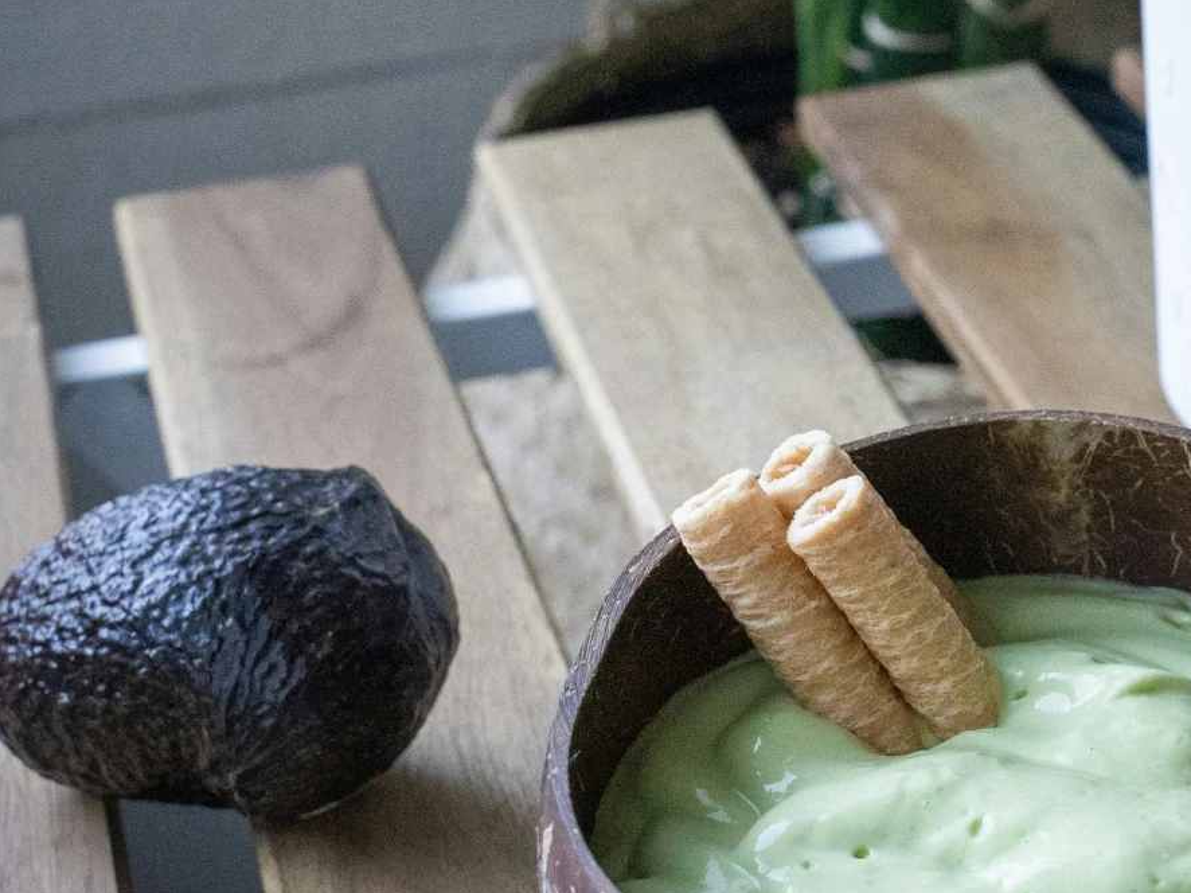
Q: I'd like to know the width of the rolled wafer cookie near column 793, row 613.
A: about 1.3cm
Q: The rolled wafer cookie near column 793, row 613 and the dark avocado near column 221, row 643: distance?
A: about 11.8cm
